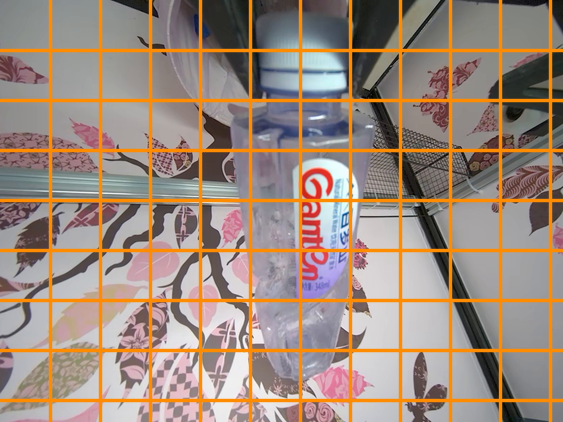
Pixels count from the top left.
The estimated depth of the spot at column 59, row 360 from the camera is 28.3cm.
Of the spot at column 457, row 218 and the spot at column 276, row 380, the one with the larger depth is the spot at column 457, row 218.
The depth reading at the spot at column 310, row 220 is 8.9cm.
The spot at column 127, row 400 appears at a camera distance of 28.5cm.
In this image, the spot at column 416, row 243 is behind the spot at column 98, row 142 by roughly 20.1cm.
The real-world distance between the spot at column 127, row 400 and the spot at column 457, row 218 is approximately 75.3cm.
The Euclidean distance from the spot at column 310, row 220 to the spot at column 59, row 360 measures 35.4cm.
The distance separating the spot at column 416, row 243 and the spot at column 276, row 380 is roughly 50.1cm.
